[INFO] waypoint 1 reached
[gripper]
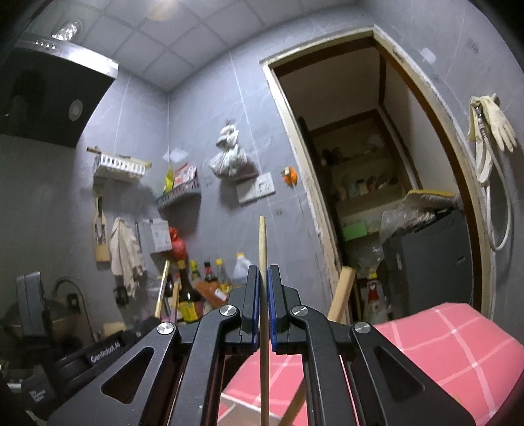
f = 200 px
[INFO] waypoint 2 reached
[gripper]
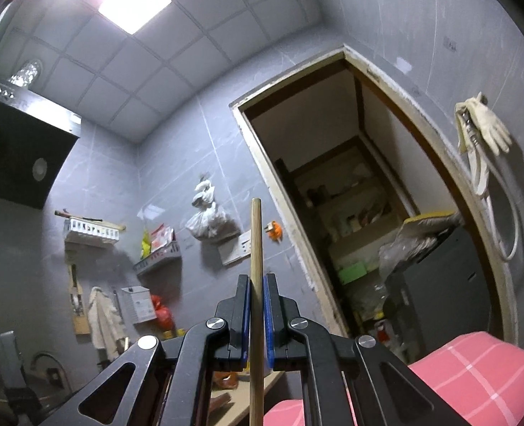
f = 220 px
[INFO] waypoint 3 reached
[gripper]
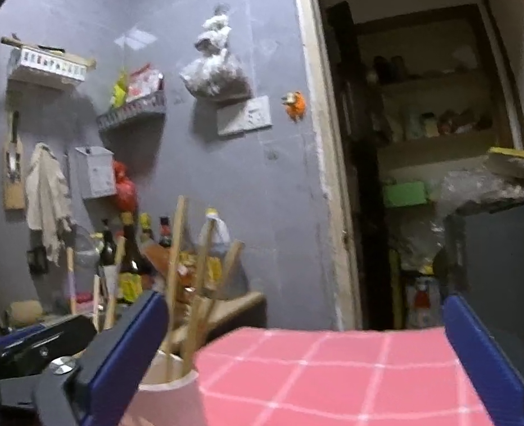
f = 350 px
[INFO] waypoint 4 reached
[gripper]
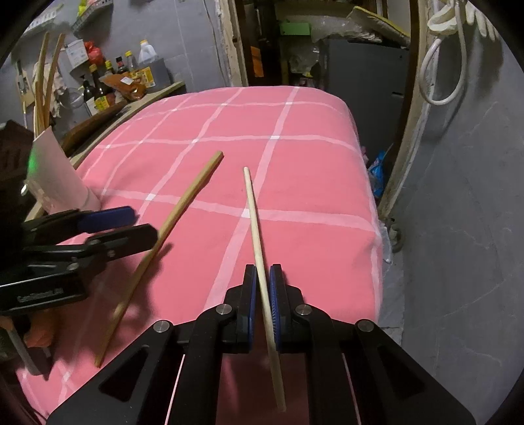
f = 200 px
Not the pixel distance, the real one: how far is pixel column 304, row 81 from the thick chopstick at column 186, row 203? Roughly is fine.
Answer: 169 cm
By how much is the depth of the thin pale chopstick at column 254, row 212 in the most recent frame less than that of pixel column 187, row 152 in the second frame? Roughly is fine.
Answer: 98 cm
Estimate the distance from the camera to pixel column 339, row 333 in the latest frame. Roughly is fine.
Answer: 6 cm
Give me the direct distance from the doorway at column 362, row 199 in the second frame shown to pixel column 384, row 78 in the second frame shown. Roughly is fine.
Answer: 135 cm
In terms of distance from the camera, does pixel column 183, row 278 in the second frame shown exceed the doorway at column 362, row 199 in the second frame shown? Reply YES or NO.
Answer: NO
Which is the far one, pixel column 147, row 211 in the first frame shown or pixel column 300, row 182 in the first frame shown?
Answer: pixel column 147, row 211 in the first frame shown
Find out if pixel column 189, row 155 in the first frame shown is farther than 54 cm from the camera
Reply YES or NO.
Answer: YES
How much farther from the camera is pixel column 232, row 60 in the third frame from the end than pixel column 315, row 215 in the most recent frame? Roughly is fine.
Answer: 100 cm
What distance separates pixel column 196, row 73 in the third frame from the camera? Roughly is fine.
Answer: 94 cm
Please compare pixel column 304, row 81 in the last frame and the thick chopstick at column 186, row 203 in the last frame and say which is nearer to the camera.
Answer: the thick chopstick at column 186, row 203 in the last frame
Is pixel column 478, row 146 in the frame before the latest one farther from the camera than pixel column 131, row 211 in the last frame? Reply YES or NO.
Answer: YES
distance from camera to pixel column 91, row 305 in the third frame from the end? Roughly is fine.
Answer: 61 cm
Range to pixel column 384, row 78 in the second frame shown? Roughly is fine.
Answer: 77 cm
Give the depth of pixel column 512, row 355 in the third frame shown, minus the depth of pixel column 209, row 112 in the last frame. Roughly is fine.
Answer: -22 cm
